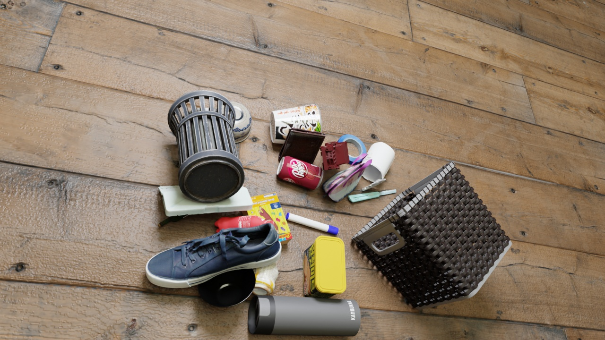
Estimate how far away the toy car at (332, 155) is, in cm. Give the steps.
Endpoints: (332, 141), (337, 169)
Real span ≈ 7.4 cm
Span in the image = √((337 - 332)² + (169 - 141)²) = 28 px
Focal length ≈ 430 px
Distance = focal length · real span / span in the image = 430 · 7.4 / 28 = 113.6 cm
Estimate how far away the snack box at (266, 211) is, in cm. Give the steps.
Endpoints: (262, 194), (282, 244)
Real span ≈ 13.2 cm
Span in the image = √((282 - 262)² + (244 - 194)²) = 54 px
Distance = focal length · real span / span in the image = 430 · 13.2 / 54 = 105.1 cm
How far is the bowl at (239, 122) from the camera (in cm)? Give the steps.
Endpoints: (235, 101), (238, 143)
Real span ≈ 11.1 cm
Span in the image = √((238 - 235)² + (143 - 101)²) = 42 px
Distance = focal length · real span / span in the image = 430 · 11.1 / 42 = 113.6 cm
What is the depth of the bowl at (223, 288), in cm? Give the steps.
Endpoints: (200, 295), (255, 280)
Real span ≈ 12.7 cm
Span in the image = √((255 - 200)² + (295 - 280)²) = 57 px
Distance = focal length · real span / span in the image = 430 · 12.7 / 57 = 95.8 cm
